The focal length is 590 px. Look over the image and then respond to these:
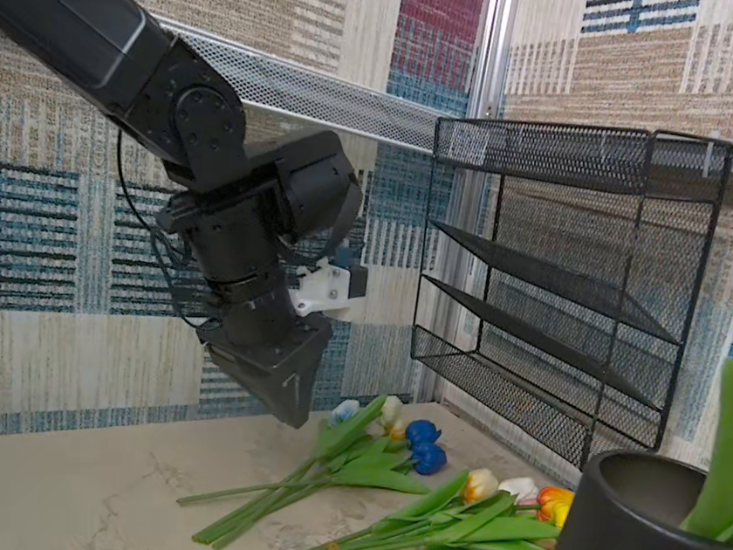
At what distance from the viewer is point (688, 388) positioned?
1.993 ft

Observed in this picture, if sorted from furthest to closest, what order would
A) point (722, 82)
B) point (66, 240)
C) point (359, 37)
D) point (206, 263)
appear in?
point (359, 37) > point (66, 240) > point (722, 82) > point (206, 263)

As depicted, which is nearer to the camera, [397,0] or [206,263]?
[206,263]

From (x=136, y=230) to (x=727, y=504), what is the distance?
2.195 ft

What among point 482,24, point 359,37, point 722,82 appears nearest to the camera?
point 722,82

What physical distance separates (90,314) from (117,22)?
1.425 ft

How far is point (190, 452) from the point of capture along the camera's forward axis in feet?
2.074

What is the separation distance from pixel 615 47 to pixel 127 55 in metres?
0.577

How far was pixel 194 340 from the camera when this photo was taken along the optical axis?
76.9 centimetres

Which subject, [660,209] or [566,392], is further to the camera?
[566,392]

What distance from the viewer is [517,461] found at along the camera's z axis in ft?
2.416

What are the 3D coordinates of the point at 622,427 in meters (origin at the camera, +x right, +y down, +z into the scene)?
(0.302, 0.169, 0.653)

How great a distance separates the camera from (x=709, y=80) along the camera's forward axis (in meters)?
0.612

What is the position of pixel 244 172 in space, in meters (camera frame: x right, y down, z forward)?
(-0.076, -0.058, 0.397)

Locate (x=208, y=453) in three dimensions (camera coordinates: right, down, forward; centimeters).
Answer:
(-16.8, 18.3, 63.7)

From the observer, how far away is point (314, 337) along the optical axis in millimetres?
467

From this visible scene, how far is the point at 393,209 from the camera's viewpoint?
875 millimetres

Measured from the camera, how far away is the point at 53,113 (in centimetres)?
65.9

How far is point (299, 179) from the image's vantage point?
1.434ft

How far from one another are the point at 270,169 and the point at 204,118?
0.065 metres

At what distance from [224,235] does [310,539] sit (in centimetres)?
26.5

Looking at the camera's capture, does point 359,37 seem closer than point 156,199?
No

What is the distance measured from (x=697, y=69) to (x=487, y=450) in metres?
0.481
